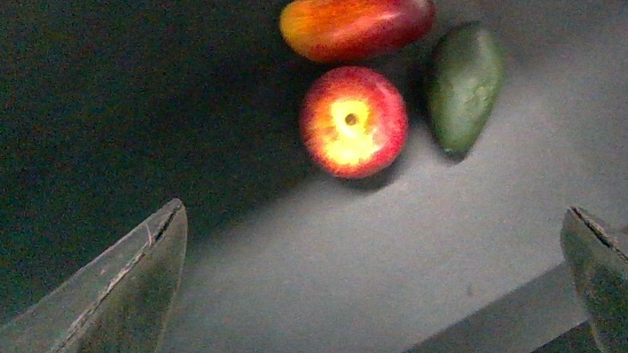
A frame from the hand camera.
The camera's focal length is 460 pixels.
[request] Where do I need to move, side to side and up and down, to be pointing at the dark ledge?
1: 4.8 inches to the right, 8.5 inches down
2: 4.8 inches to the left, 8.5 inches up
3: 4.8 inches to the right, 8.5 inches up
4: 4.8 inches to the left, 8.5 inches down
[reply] 1
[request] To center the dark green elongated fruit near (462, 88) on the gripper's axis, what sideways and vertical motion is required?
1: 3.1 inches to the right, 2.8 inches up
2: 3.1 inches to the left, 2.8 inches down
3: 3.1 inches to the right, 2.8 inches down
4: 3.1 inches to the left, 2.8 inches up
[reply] 3
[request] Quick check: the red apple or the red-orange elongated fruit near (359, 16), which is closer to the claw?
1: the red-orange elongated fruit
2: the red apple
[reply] 2
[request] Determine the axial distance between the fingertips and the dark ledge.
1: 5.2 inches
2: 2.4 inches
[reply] 1
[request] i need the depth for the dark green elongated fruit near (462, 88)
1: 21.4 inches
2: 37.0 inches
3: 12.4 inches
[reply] 3
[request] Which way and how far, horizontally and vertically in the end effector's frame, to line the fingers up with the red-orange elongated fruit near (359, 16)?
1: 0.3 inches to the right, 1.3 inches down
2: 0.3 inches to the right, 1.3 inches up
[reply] 1
